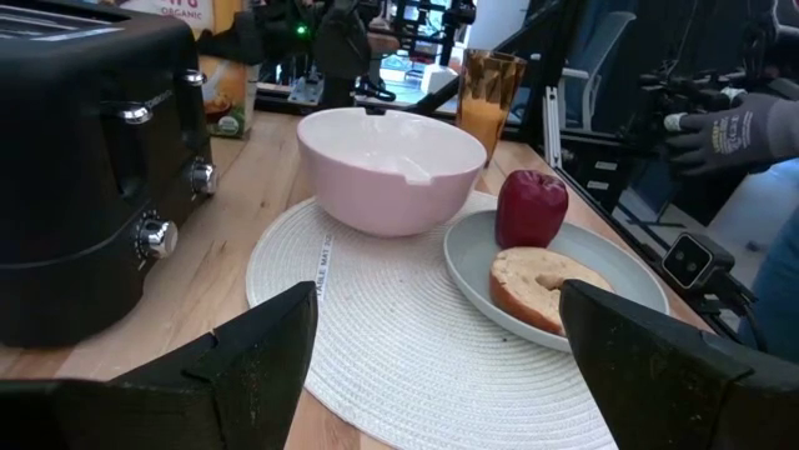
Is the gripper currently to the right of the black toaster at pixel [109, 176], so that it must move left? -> yes
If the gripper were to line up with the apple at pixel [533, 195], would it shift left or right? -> right
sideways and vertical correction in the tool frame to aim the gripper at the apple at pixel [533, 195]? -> 11cm to the right, 4cm down
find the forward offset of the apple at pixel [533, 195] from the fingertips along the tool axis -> about 26cm
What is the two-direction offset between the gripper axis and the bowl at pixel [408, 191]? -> 1cm to the left, 3cm down
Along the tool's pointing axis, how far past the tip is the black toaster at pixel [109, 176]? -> about 14cm
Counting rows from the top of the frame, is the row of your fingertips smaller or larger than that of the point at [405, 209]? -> larger
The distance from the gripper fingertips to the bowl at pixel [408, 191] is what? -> about 23cm
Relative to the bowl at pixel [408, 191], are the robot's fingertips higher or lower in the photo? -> lower
